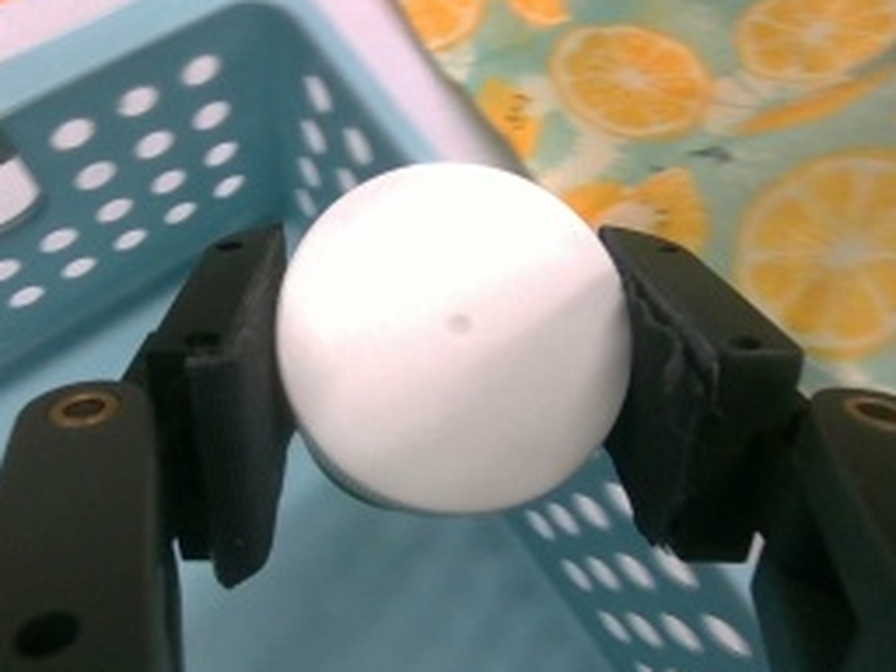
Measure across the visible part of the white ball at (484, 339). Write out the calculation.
Actual size ≈ 3.9 cm
Edge pixels: (278, 339), (628, 339)
Size in the image = 628 − 278 = 350 px
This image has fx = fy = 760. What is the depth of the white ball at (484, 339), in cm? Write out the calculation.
Depth = focal length × actual size / size in the image = 760 × 3.9 / 350 = 8.5 cm
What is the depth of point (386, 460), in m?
0.078
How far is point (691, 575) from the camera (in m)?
0.139
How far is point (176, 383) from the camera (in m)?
0.078
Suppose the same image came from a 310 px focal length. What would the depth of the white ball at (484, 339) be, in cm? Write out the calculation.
Depth = focal length × actual size / size in the image = 310 × 3.9 / 350 = 3.5 cm
